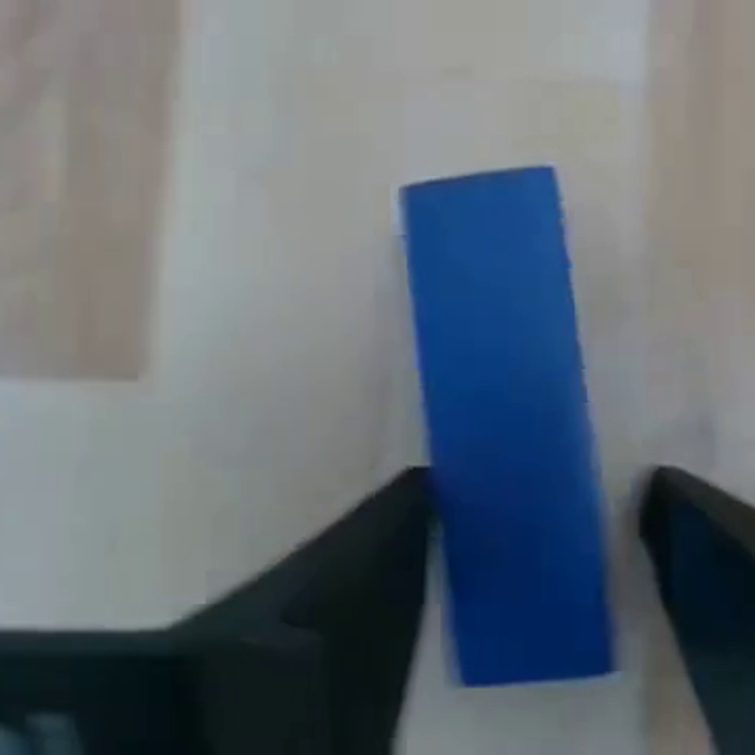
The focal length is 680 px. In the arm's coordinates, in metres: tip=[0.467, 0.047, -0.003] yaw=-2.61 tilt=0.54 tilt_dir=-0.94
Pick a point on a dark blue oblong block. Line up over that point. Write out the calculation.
Dark blue oblong block: at (506, 420)
Going straight down, the gripper lands at: (541, 495)
Gap right in the picture ≈ -0.005 m
Gap up in the picture ≈ 0.011 m
Picture right, in the arm's axes = (cos(yaw), sin(yaw)) = (cos(-2.61), sin(-2.61)) = (-0.862, -0.507)
Picture up, in the arm's axes = (-sin(yaw), cos(yaw)) = (0.507, -0.862)
Move = gap right · picture right + gap up · picture up = -0.005 · (-0.862, -0.507) + 0.011 · (0.507, -0.862) = (0.010, -0.007) m
New position = tip + move = (0.467, 0.047) + (0.010, -0.007) = (0.477, 0.040) m
Distance to move = √(0.010² + (-0.007)²) = 0.012 m
Already lined up (within 0.02 m)? 0.012 < 0.02, so yes
